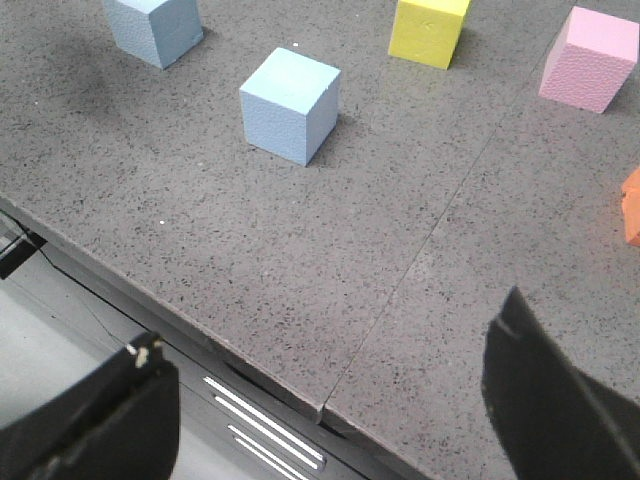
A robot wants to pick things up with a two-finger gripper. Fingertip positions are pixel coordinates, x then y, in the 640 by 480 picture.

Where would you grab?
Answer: [[238, 121], [340, 96]]

